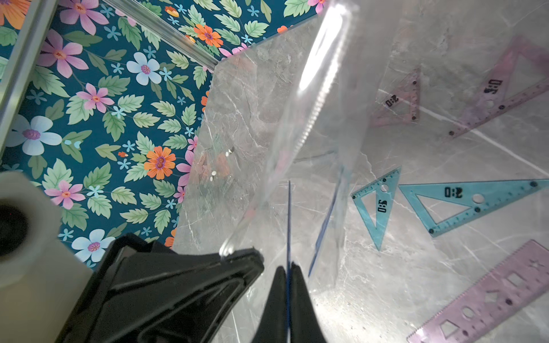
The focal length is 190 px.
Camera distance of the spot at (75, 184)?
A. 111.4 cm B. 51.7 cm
B.
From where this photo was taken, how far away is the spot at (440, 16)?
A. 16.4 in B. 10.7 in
B.
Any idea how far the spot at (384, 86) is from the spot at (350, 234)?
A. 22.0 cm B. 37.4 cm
A.
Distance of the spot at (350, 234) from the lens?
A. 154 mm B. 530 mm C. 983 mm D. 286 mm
D.
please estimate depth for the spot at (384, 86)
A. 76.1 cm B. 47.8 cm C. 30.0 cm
C.
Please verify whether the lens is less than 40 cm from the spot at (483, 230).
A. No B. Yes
B.
